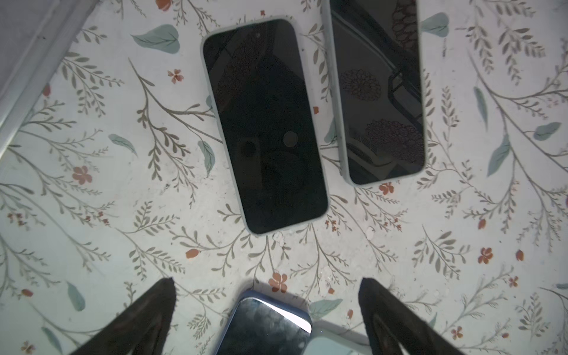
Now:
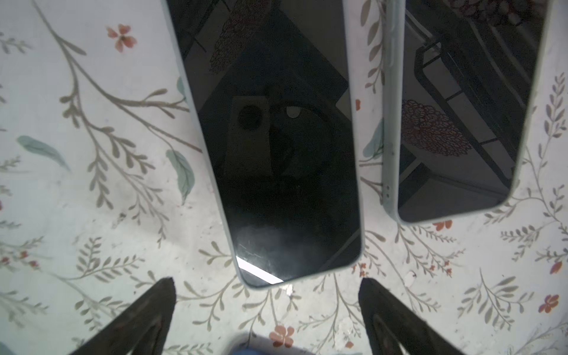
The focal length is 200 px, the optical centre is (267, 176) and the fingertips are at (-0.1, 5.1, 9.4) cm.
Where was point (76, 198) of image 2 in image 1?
[139, 173]
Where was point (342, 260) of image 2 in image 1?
[315, 212]
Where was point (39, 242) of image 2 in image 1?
[111, 204]
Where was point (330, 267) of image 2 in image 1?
[307, 218]
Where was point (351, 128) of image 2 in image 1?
[312, 125]
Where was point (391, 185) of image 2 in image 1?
[343, 159]
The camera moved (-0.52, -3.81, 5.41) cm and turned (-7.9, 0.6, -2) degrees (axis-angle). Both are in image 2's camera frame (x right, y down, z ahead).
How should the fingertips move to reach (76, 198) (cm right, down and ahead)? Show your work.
Same point in image 1: (139, 173)
Lens distortion: small
Corrected for the turn = (139, 173) rotated by (7.9, -0.6, 2) degrees = (135, 140)
Disparity in x = 135 - 76 = 59 px
Pixels from centre = 135 - 267 = -132 px
Depth = (focal length · move right - pixels from centre · move ahead) / disparity = (200 · (-0.52) - (-132) · 5.41) / 59 = (-104 - (-714.12)) / 59 = 610.12 / 59 = 10.3 cm
Right of the camera = (x - centre x) · depth / focal length = (76 - 267) · 10.3 / 200 = -9.8 cm
Down from the camera = (y - centre y) · depth / focal length = (198 - 176) · 10.3 / 200 = 1.1 cm
Offset = (right, down, depth) - fingertips = (-9.8, 1.1, 10.3) - (-0.1, 5.1, 9.4) = (-9.7, -4.0, 0.9) cm
Between the fingers? no
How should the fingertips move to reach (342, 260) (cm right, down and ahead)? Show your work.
Same point in image 1: (315, 212)
Lens distortion: small
Corrected for the turn = (315, 212) rotated by (7.9, -0.6, 2) degrees = (311, 186)
Disparity in y = 186 - 260 = -74 px
Pixels from centre = 186 - 176 = 10 px
Depth = (focal length · move down - pixels from centre · move ahead) / disparity = (200 · (-3.81) - 10 · 5.41) / (-74) = (-762 - 54.1) / (-74) = -816.1 / (-74) = 11.0 cm
Right of the camera ≈ 4.2 cm
Down from the camera ≈ 4.4 cm
Offset = (right, down, depth) - fingertips = (4.2, 4.4, 11.0) - (-0.1, 5.1, 9.4) = (4.3, -0.7, 1.6) cm
Between the fingers? no
